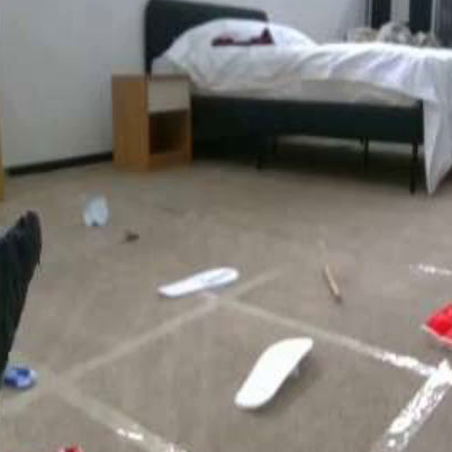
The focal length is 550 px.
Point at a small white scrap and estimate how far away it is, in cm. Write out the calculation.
Location: (215, 278)
Endpoints: (159, 292), (238, 272)
Span in pixels = sqrt((238 - 159)^2 + (292 - 272)^2) = 81 px
Actual span ≈ 25.0 cm
Distance = focal length * actual span / span in pixels = 550 * 25.0 / 81 = 169.8 cm
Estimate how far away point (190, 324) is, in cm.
136.5
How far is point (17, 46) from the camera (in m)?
3.075
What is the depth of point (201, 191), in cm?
279.0
